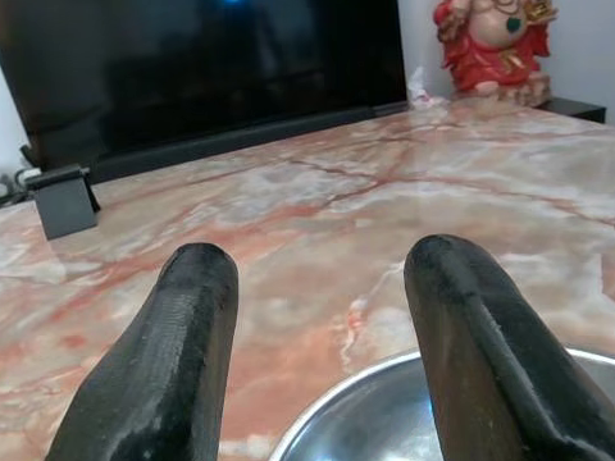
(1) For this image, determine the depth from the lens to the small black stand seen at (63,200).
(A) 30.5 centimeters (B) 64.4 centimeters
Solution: B
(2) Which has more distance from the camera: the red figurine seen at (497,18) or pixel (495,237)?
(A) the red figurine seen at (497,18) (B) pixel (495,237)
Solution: A
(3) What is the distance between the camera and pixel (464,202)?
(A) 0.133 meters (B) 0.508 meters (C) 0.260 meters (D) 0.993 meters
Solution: B
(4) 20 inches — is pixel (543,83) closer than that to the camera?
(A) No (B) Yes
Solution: A
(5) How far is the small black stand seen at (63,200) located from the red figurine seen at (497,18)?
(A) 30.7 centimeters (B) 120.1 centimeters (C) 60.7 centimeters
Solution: B
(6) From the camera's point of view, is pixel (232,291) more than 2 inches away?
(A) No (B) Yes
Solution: B
